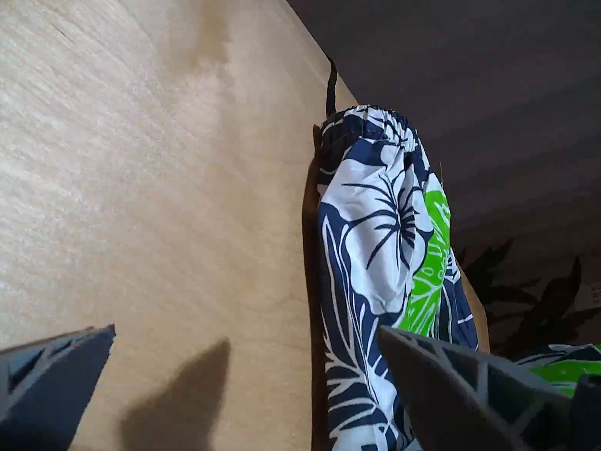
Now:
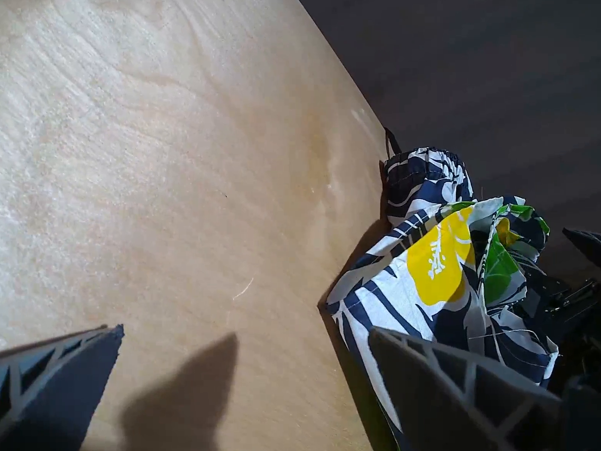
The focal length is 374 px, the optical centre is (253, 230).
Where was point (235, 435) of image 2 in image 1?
[48, 300]
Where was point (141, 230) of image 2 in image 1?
out of view
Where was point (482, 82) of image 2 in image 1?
[440, 29]
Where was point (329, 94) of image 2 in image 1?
out of view
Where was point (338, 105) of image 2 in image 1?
out of view
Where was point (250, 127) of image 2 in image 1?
out of view
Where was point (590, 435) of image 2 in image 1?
on the gripper
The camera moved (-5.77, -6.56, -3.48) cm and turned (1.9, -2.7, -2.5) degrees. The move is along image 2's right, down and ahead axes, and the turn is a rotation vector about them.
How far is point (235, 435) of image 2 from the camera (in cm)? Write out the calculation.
In image 1: (48, 300)
Lens distortion: too large to triangulate
Depth ≈ 16.1 cm
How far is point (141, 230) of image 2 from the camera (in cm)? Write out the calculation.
In image 1: out of view, so can't triangulate
Depth ≈ 15.1 cm
